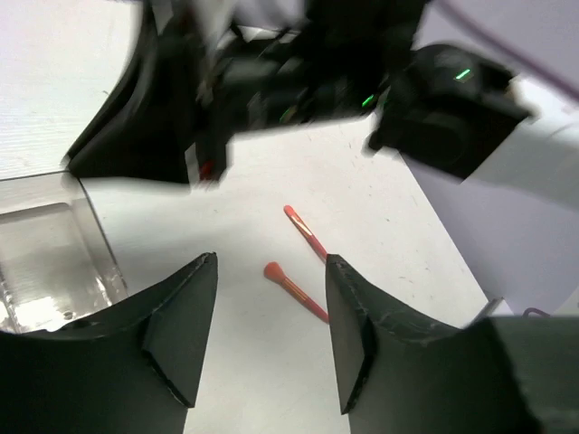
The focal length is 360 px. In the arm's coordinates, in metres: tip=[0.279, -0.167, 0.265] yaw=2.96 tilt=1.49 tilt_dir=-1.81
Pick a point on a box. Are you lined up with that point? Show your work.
Box: pixel (61, 276)
Spot straight below the gripper: (124, 365)
Error right in the image ≈ -0.075 m
Error up in the image ≈ 0.070 m
Image right, in the arm's axes = (cos(yaw), sin(yaw)) = (cos(2.96), sin(2.96)) = (-0.984, 0.181)
Image up, in the arm's axes = (-sin(yaw), cos(yaw)) = (-0.181, -0.984)
Move = error right × image right + error up × image up = -0.075 × (-0.984, 0.181) + 0.070 × (-0.181, -0.984) = (0.061, -0.082) m
Target = tip + move = (0.279, -0.167) + (0.061, -0.082) = (0.340, -0.249) m
Distance to move = √(0.061² + (-0.082)²) = 0.102 m
Lined up (within 0.02 m)? 0.102 ≥ 0.02, so no
